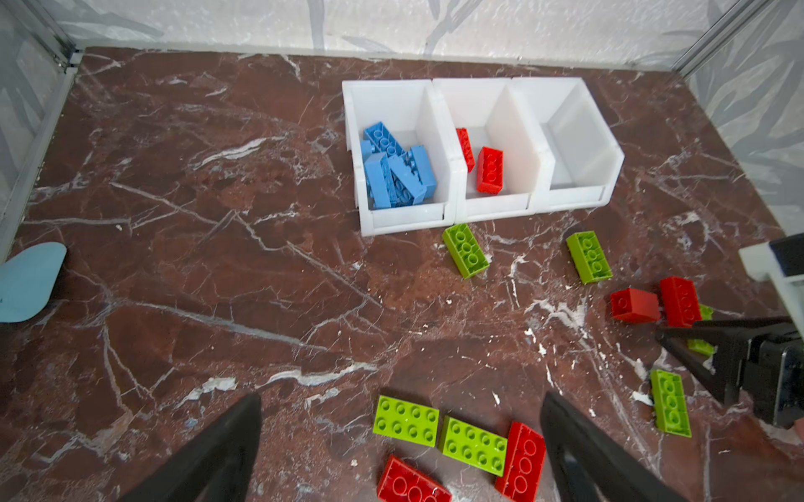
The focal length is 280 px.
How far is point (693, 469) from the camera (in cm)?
32.4
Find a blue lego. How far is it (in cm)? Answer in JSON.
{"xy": [375, 180], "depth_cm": 33.8}
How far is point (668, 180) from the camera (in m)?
0.49
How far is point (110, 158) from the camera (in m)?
0.36
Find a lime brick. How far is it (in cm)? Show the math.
Pixel: (406, 421)
Edge pixels: (376, 413), (436, 428)
Apparent span = √((436 − 376)² + (428 − 413)²) = 62 px
Physical span ≈ 6.3 cm
Distance = focal length × physical span ÷ apparent span = 280 × 6.3 ÷ 62 = 28.5 cm
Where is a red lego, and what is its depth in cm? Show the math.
Pixel: (517, 485)
Edge pixels: (505, 459), (542, 469)
Apparent span = √((542 − 505)² + (469 − 459)²) = 38 px
Physical span ≈ 3.9 cm
Distance = focal length × physical span ÷ apparent span = 280 × 3.9 ÷ 38 = 28.7 cm
